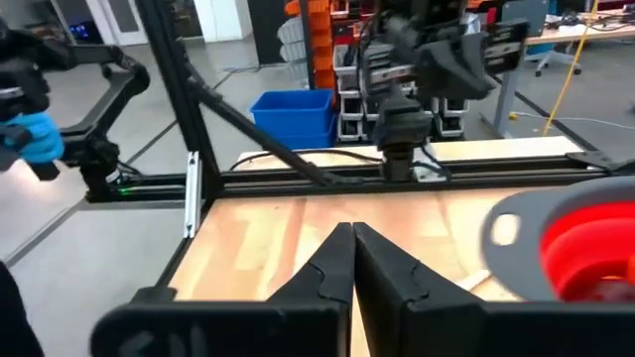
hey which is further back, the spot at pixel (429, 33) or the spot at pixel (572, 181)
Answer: the spot at pixel (572, 181)
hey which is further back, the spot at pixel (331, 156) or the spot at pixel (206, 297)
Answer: the spot at pixel (331, 156)
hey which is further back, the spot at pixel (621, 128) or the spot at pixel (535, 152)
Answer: the spot at pixel (621, 128)
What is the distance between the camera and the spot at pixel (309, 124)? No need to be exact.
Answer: 216 cm
